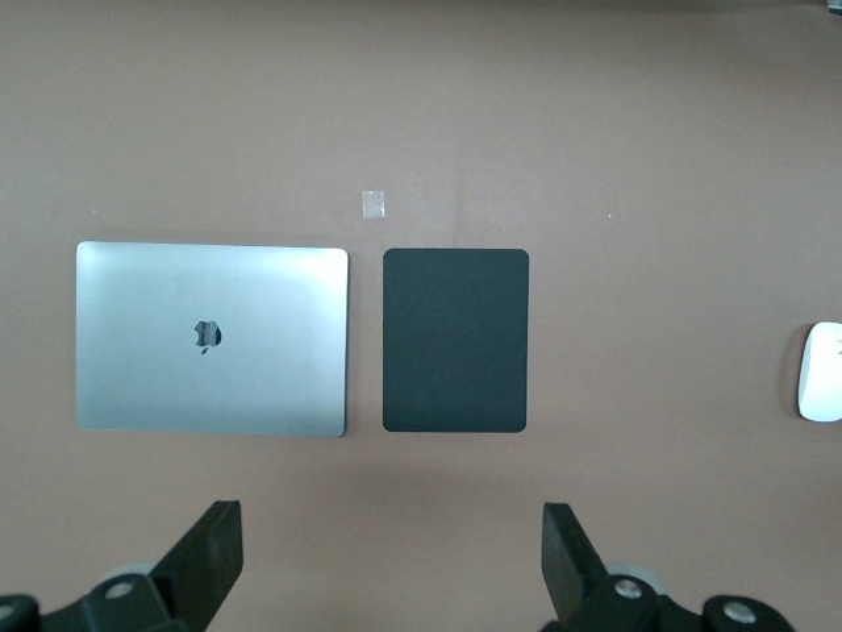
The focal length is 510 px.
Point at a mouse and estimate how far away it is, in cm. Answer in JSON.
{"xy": [821, 370], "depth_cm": 56.2}
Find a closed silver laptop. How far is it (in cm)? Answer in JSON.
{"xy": [211, 337], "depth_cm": 56.6}
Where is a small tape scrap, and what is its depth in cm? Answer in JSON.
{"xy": [374, 206], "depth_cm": 57.0}
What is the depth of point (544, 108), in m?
0.564
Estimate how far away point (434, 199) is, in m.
0.569
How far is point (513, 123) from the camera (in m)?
0.565
